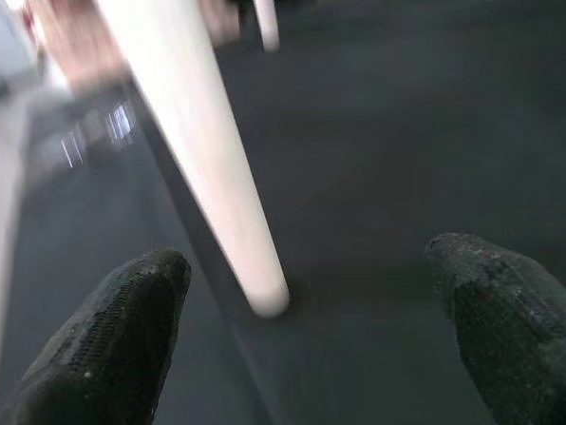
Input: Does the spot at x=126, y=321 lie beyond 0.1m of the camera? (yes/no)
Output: no
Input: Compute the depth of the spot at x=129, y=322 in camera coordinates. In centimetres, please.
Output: roughly 7.0cm
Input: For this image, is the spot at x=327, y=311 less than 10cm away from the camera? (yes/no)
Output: no
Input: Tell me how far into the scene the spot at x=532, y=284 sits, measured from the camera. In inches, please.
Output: roughly 2.7in
